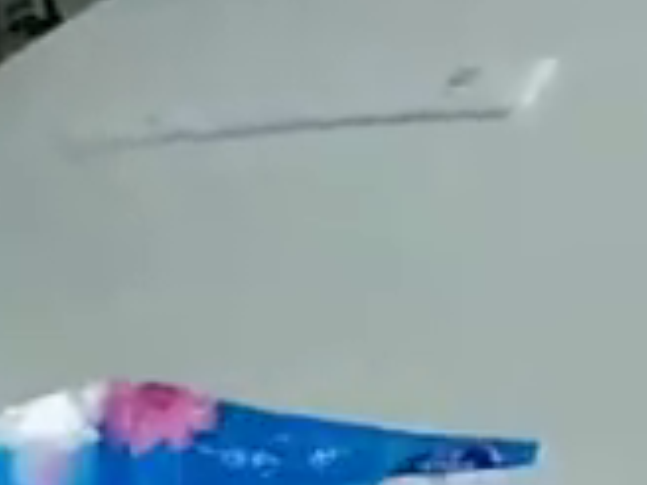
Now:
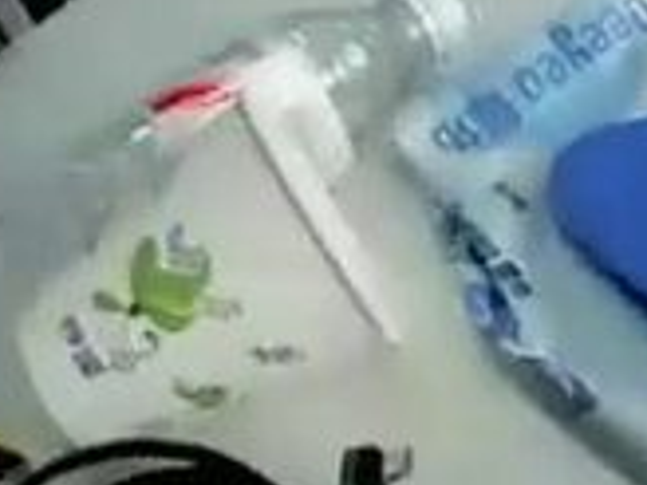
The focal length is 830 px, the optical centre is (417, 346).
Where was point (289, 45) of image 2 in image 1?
out of view
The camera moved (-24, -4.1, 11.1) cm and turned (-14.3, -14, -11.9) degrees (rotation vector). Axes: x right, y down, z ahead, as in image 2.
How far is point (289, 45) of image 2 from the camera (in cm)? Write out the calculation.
Same point in image 1: out of view, so can't triangulate
Depth: about 24.2 cm
